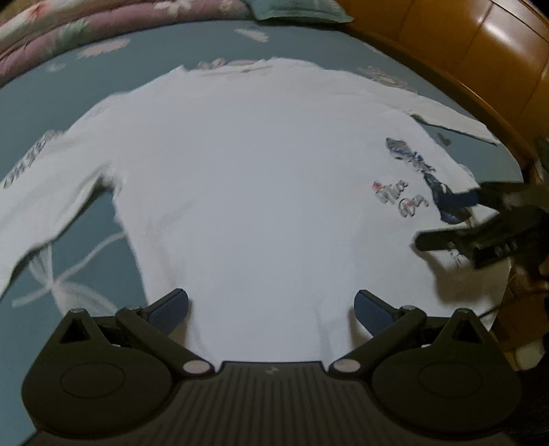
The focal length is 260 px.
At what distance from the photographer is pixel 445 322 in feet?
0.271

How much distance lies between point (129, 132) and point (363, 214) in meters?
0.256

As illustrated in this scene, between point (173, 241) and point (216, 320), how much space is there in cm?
6.5

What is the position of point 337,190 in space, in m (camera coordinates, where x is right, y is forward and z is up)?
(0.061, 0.235, 0.040)

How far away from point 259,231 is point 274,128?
143 millimetres

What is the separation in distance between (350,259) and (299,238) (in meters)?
0.044

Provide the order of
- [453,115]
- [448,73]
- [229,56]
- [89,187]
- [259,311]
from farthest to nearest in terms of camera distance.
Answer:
[448,73] > [453,115] > [229,56] > [89,187] > [259,311]

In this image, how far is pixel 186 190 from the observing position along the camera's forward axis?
202 millimetres

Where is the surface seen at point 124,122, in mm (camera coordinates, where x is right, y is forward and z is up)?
(-173, 240, 128)

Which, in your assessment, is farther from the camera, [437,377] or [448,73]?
[448,73]

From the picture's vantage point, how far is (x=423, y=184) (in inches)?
10.96

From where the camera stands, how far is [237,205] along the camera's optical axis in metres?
0.204

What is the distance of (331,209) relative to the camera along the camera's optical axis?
0.220 m

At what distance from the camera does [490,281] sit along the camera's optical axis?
0.710 feet

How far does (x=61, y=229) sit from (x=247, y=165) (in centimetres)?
17.7

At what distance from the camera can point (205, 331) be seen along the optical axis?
0.145 meters

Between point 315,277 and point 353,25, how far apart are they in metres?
1.082

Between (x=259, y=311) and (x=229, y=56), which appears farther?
(x=229, y=56)

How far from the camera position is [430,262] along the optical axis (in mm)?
210

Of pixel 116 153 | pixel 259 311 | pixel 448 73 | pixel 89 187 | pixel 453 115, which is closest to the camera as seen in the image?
pixel 259 311

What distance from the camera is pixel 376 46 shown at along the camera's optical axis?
73.1cm

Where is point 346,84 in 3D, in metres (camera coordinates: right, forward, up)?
(0.136, 0.405, 0.275)

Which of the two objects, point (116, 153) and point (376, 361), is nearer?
point (376, 361)
